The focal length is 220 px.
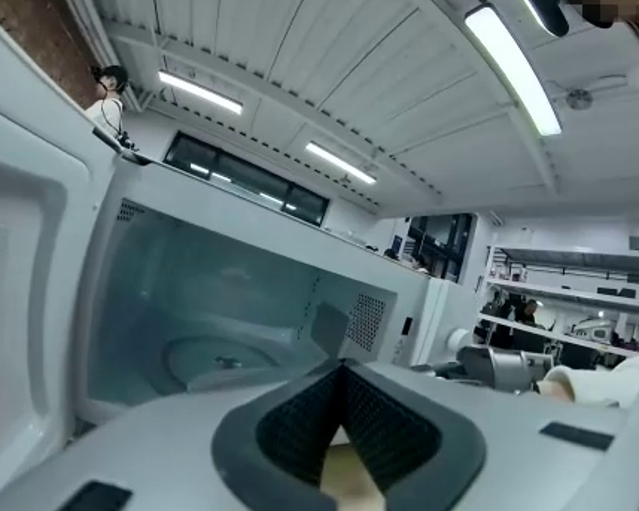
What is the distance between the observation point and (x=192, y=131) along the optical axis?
3.212 m

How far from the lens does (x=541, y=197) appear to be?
1965 millimetres

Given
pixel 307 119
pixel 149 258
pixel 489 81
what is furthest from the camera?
pixel 307 119

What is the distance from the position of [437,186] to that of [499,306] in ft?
6.604

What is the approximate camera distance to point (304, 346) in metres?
0.394

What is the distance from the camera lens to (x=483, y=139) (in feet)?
6.003

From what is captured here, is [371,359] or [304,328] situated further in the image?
[304,328]

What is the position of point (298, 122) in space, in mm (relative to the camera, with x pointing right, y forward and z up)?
(-303, 2753, 1769)

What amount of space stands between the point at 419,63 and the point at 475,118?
780 mm

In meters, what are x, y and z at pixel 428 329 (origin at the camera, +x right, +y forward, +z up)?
(0.124, 0.234, -0.087)

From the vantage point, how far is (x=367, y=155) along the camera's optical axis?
279.2 centimetres

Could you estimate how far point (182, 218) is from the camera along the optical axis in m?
0.153

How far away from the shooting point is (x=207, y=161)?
11.309ft

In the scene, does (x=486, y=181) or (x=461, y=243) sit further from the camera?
(x=461, y=243)

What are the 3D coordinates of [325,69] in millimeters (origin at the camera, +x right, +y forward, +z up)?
(22, 1775, 1772)

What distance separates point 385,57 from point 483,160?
64.81 inches

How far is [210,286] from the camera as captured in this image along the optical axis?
392 mm

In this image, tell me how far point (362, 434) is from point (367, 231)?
4404 millimetres

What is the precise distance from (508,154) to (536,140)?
1.791ft

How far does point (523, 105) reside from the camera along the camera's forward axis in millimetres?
1008

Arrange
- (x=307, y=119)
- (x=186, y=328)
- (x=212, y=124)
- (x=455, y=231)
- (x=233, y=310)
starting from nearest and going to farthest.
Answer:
1. (x=186, y=328)
2. (x=233, y=310)
3. (x=307, y=119)
4. (x=212, y=124)
5. (x=455, y=231)

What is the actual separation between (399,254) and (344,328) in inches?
164.82
